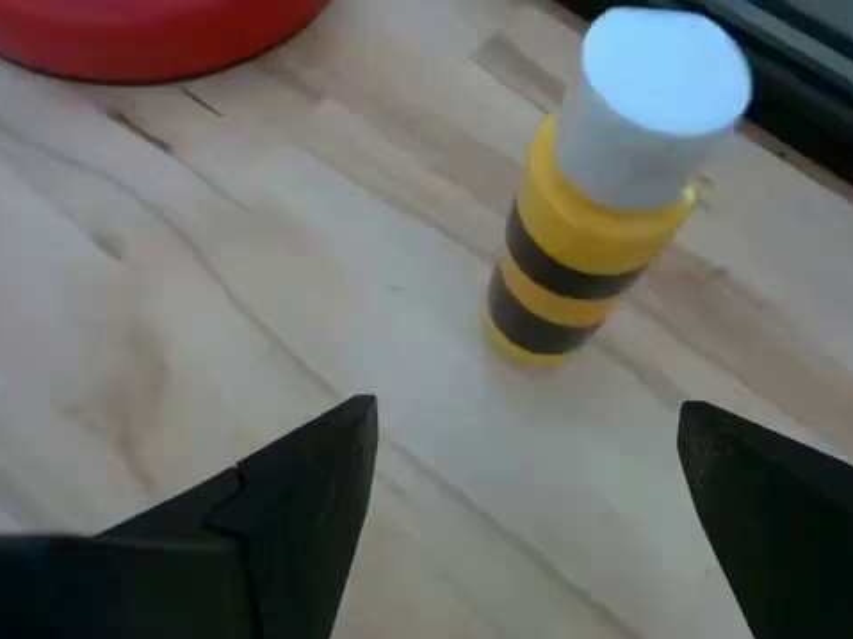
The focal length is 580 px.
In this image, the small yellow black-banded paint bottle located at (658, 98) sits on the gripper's right.
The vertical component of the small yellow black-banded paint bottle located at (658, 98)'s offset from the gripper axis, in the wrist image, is 0.057 m up.
